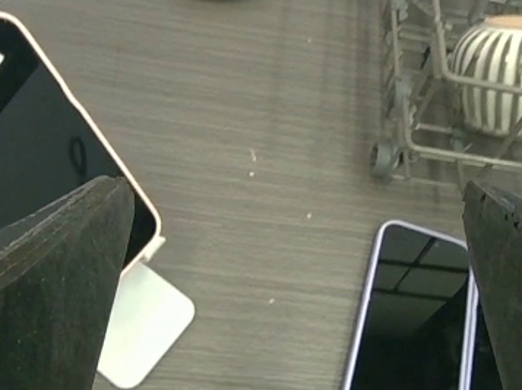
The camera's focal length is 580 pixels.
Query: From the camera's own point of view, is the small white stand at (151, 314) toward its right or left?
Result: left
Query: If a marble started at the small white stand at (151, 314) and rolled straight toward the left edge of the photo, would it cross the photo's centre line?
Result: no
